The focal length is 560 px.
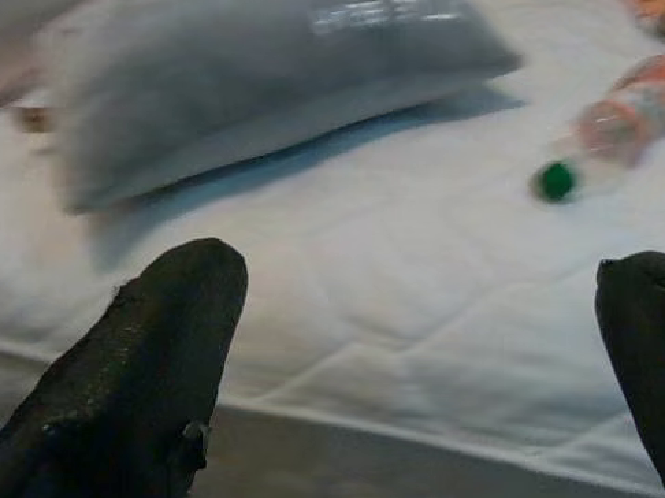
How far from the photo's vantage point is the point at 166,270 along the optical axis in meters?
0.088

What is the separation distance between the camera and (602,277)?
95 millimetres

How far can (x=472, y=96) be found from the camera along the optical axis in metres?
0.559

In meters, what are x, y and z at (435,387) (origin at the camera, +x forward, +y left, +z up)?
(0.373, -0.069, -0.092)

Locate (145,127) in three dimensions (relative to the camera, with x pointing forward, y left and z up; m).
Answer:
(0.424, 0.137, 0.089)

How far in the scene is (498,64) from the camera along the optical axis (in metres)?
0.499

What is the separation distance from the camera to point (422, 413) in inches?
14.91

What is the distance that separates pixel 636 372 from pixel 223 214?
41.5 centimetres

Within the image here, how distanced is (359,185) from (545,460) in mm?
251

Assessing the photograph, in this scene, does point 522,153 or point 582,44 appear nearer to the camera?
point 522,153

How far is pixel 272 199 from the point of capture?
0.480 metres

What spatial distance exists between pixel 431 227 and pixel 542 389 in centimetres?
14.1

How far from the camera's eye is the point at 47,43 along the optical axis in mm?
502

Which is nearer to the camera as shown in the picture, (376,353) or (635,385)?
(635,385)

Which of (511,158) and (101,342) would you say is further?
(511,158)

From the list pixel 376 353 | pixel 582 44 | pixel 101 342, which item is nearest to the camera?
pixel 101 342

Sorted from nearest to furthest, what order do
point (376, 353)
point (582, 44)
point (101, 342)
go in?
point (101, 342) < point (376, 353) < point (582, 44)

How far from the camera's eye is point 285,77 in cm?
44.9

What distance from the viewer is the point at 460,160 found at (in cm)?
48.1

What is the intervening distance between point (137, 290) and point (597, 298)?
7.6 centimetres

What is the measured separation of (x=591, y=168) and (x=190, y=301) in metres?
0.441

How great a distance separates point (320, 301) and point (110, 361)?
1.117ft

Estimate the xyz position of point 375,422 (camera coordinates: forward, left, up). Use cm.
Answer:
(39.1, -3.0, -12.0)
